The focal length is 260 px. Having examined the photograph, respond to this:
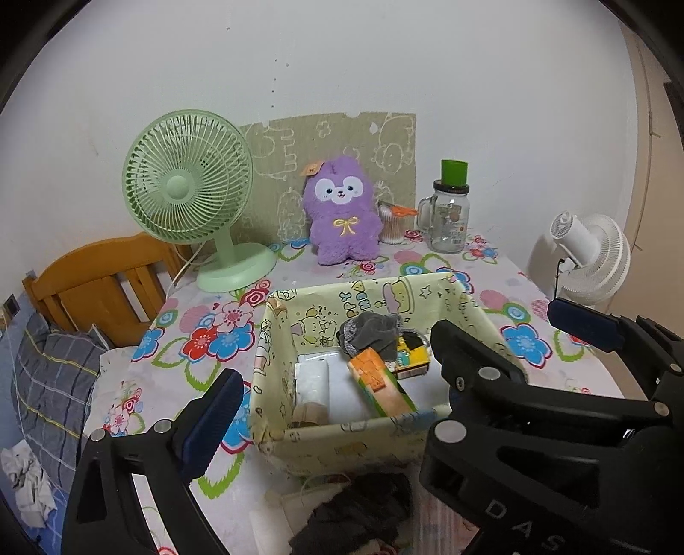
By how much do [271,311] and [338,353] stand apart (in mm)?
98

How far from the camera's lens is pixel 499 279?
0.420m

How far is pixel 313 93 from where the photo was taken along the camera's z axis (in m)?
0.415

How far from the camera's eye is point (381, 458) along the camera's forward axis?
16.8 centimetres

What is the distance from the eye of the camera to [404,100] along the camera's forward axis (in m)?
0.438

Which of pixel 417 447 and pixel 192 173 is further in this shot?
pixel 192 173

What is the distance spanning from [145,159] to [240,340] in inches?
11.88

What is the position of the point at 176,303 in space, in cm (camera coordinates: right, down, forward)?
(-31.9, 1.1, 42.5)

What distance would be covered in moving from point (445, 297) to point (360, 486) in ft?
0.674

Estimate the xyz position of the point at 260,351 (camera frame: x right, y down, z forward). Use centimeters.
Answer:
(-6.5, 4.1, 19.2)

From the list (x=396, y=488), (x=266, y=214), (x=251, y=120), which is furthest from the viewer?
(x=266, y=214)

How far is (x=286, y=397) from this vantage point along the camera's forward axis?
8.19 inches

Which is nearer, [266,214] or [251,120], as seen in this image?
[251,120]

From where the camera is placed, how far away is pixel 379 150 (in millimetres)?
504

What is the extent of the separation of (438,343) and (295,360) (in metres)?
0.204

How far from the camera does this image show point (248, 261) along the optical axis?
0.485 m

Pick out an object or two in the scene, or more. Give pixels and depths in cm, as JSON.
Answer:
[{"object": "pale yellow fabric box", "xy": [342, 444], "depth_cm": 13.9}, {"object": "crumpled grey sock", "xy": [372, 333], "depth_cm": 22.8}, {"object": "green lid", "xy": [455, 173], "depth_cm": 41.4}, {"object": "purple plush toy", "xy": [342, 214], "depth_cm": 45.9}, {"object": "green desk fan", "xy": [193, 192], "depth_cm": 30.0}]

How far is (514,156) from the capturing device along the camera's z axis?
20.30 inches
